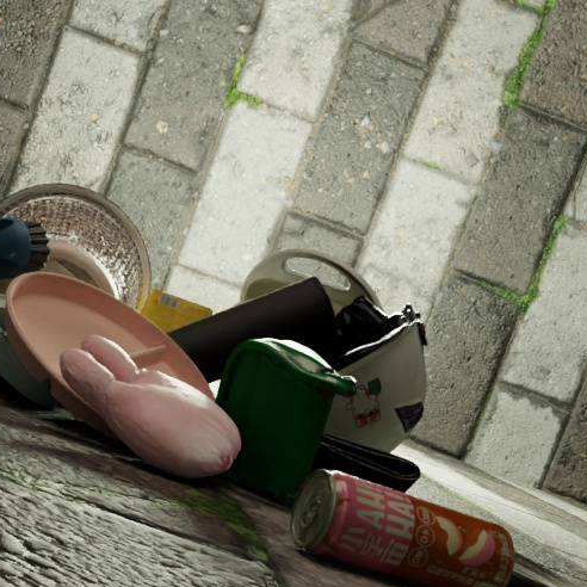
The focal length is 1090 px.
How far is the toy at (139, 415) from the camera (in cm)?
87.7
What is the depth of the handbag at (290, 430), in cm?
92.7
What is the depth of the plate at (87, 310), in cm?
98.7
